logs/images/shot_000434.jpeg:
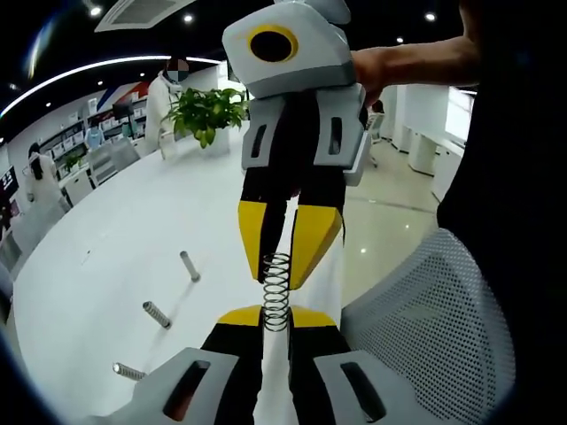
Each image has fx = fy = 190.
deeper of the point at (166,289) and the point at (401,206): the point at (401,206)
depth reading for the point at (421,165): 260 centimetres
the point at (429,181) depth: 244 centimetres
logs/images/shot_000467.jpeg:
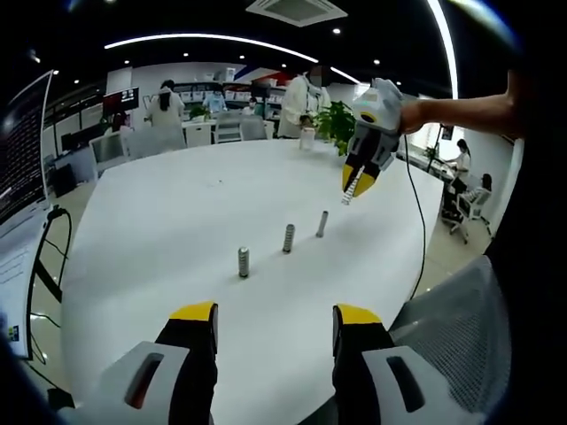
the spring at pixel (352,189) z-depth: 30 centimetres
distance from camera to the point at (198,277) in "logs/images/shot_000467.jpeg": 27 centimetres
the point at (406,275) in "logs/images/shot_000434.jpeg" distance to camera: 15 centimetres
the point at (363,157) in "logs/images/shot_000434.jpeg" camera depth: 9 centimetres
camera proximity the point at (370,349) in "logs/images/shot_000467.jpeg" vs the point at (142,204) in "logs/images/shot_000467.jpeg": the point at (370,349) in "logs/images/shot_000467.jpeg"
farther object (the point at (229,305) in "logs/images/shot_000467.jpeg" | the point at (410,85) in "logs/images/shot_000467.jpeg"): the point at (410,85) in "logs/images/shot_000467.jpeg"
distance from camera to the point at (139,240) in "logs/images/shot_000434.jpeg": 34 centimetres
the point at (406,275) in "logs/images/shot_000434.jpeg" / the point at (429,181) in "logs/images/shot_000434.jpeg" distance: 347 centimetres
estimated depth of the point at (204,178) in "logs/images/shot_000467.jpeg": 60 centimetres
